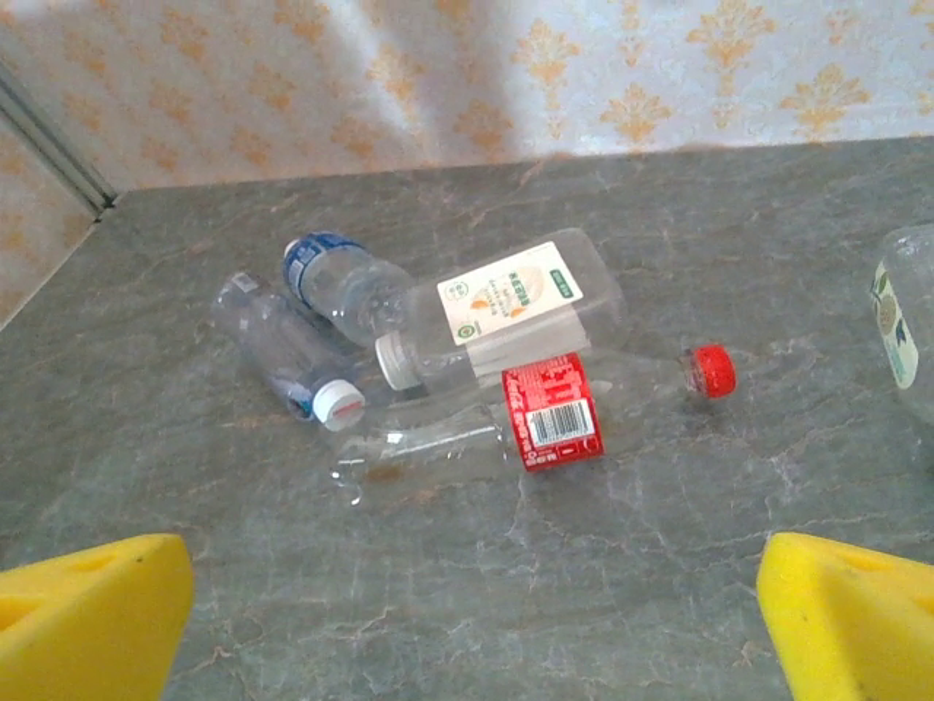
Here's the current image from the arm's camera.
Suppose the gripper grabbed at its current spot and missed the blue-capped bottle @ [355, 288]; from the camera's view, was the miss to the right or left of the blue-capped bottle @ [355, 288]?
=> right
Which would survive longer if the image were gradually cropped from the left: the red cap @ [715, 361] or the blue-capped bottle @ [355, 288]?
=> the red cap
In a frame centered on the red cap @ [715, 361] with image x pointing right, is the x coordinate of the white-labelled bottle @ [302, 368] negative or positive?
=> negative
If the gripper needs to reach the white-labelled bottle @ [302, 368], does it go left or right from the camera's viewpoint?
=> left
